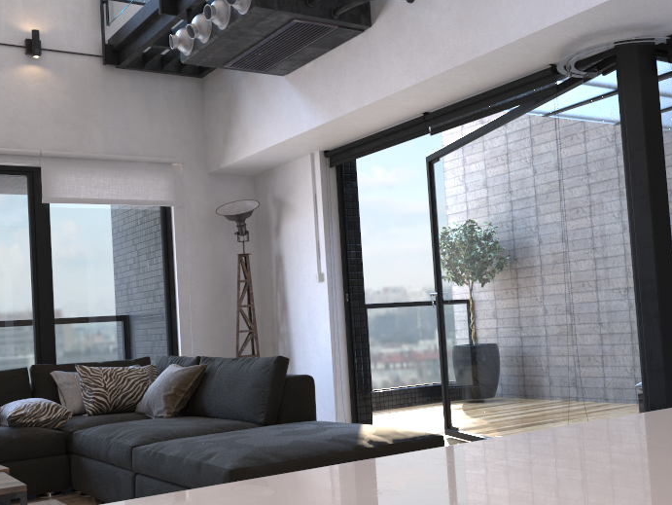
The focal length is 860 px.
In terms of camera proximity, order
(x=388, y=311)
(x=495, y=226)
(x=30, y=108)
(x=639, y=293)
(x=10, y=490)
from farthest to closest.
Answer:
(x=388, y=311) → (x=30, y=108) → (x=495, y=226) → (x=639, y=293) → (x=10, y=490)

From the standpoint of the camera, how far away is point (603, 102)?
4256 millimetres

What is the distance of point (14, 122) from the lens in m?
5.91

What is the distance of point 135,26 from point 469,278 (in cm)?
281

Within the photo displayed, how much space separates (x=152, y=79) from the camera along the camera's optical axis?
256 inches

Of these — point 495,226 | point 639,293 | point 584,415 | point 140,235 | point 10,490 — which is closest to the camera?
point 10,490

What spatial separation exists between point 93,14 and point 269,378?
11.1ft

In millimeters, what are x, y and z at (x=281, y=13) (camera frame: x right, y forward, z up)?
(-284, 4542, 1248)

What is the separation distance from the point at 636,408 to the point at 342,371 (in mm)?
2350

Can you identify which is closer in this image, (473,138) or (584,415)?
(584,415)

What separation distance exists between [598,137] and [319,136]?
1932 millimetres

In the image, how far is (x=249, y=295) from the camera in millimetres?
6521

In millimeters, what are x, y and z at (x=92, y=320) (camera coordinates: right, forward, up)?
(-1727, 6138, -485)

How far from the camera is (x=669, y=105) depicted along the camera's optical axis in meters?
4.10

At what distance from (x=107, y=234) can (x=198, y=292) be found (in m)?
0.80

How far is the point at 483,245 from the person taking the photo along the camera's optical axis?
18.3 feet

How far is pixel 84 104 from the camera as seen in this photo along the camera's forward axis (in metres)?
6.19

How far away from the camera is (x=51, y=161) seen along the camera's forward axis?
601cm

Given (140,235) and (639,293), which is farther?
(140,235)

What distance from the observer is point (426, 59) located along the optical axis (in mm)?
4431

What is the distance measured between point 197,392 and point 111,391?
61cm

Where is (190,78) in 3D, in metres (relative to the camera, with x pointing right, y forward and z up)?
(-1.12, 6.67, 1.33)
